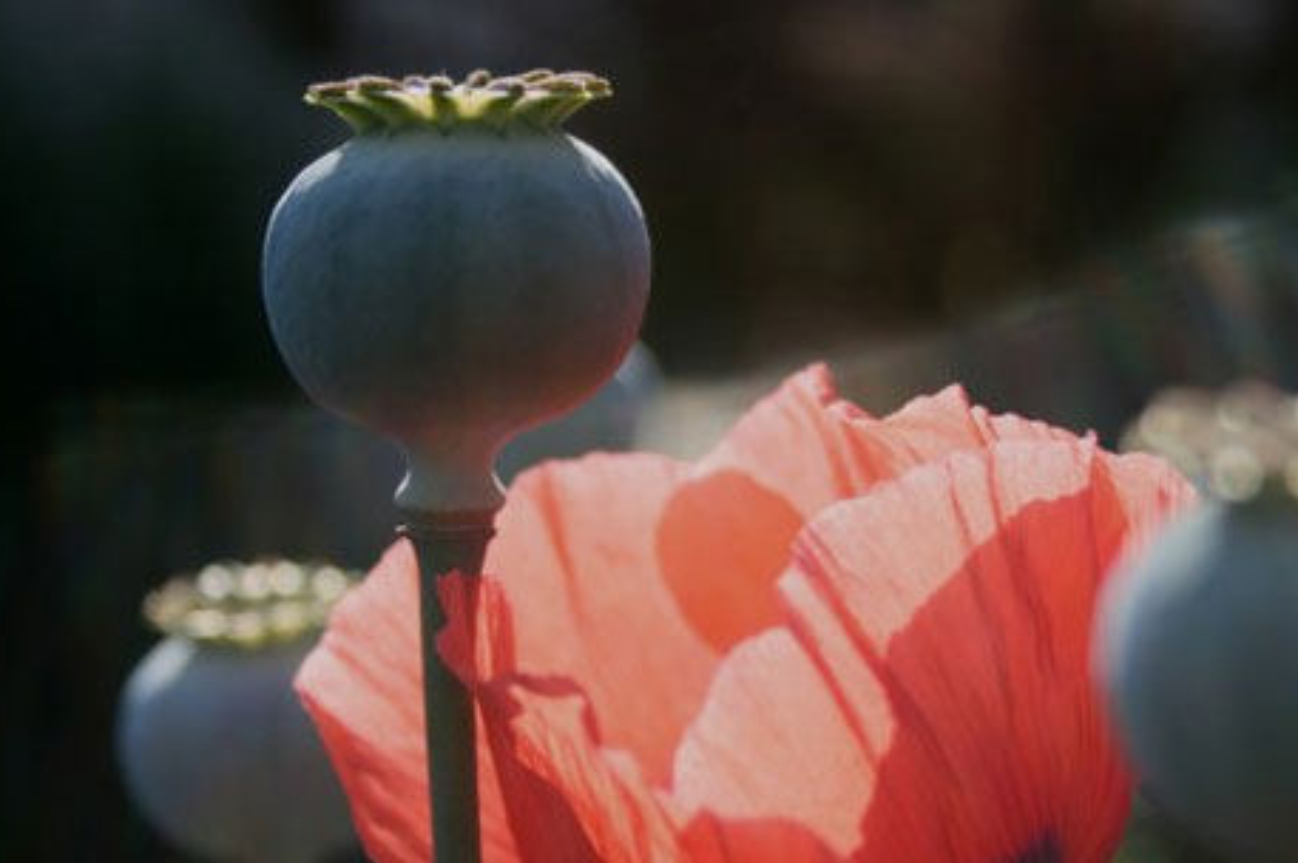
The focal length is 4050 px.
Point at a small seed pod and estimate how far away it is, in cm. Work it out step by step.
Position in the image: (455, 271)
Edge pixels: (416, 509), (489, 78)
Apparent size = sqrt((489 - 416)**2 + (509 - 78)**2) = 437 px
Actual size ~ 4.6 cm
Distance from the camera = focal length * actual size / apparent size = 4050 * 4.6 / 437 = 42.6 cm
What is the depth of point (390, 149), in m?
0.429
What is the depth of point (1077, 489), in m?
0.458
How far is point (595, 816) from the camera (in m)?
0.460
